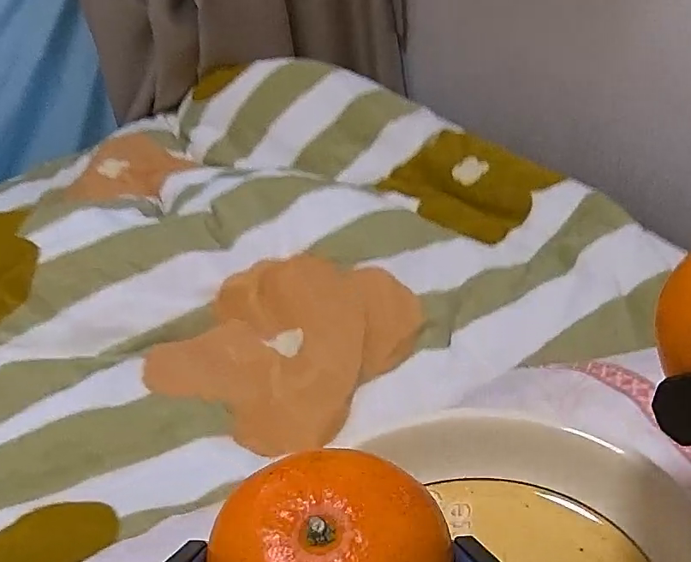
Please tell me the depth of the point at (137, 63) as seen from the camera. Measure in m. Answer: Approx. 1.115 metres.
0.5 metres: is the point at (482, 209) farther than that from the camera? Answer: Yes.
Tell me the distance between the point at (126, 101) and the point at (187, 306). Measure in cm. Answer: Approx. 67.5 centimetres.
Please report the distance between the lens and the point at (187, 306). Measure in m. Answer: Approx. 0.685 metres.
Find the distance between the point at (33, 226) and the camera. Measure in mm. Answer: Approx. 760 millimetres.
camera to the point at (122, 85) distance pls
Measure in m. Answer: Approx. 1.149 metres.
